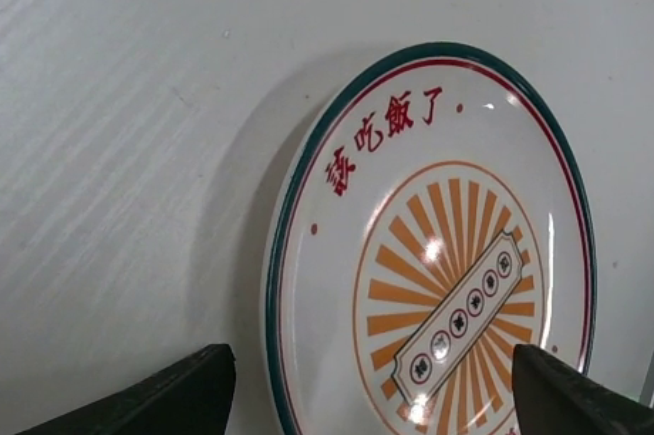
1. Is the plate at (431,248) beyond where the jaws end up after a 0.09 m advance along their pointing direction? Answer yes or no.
no
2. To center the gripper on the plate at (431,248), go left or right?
right
